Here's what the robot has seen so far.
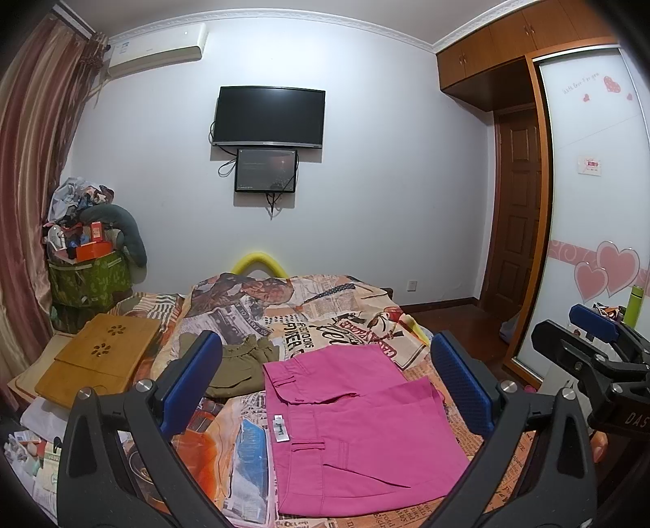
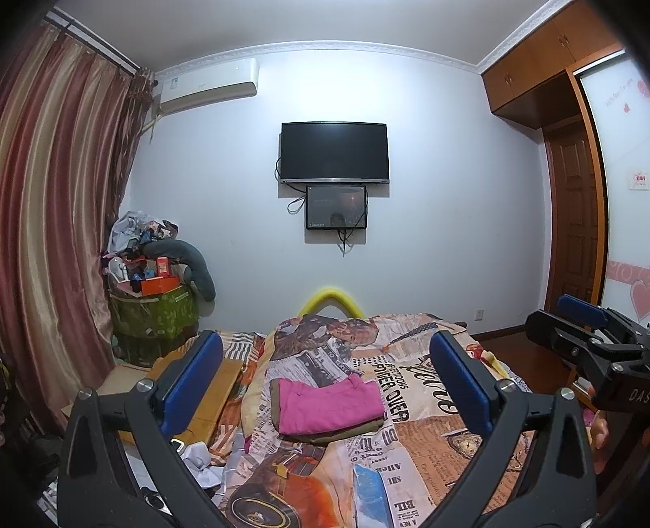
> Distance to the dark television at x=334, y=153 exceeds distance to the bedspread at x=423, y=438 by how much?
Roughly 1.14 meters
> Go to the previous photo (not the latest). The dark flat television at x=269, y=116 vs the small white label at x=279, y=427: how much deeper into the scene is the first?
Roughly 1.09 meters
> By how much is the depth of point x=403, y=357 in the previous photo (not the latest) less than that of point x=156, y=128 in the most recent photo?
0.94 meters
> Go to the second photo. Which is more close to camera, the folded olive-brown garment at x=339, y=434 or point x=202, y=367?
Point x=202, y=367
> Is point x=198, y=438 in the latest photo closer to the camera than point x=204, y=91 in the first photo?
Yes
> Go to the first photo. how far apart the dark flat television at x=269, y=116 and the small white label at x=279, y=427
Roughly 1.65 meters
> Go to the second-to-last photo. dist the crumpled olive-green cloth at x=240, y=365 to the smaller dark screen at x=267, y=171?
Roughly 1.28 meters
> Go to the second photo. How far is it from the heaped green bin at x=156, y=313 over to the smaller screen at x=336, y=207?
Roughly 1.34 meters
